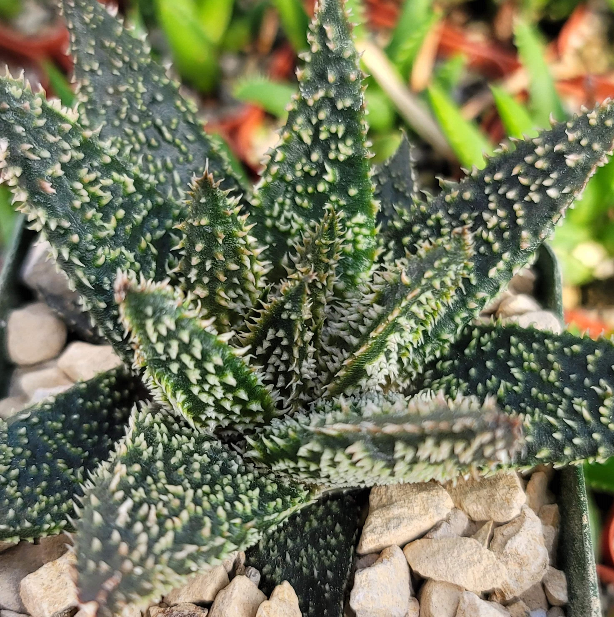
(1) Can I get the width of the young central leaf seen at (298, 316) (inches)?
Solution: approx. 0.3 in
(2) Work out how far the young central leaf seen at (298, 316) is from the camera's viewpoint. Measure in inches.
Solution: approx. 3.9 in
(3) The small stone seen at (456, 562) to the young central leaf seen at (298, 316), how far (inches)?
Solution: approx. 1.4 in
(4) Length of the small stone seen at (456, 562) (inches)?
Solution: approx. 0.5 in
